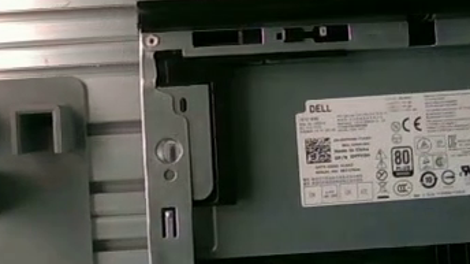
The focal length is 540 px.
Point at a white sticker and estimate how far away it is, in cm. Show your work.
Location: (403, 147)
Edges: (388, 96), (395, 198)
Apparent size = √((395 - 388)² + (198 - 96)²) = 102 px
True size ≈ 4.1 cm
Distance from the camera = focal length × true size / apparent size = 540 × 4.1 / 102 = 21.7 cm
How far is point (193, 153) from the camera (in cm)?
20.2
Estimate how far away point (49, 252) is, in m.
0.362
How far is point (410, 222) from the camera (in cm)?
21.5
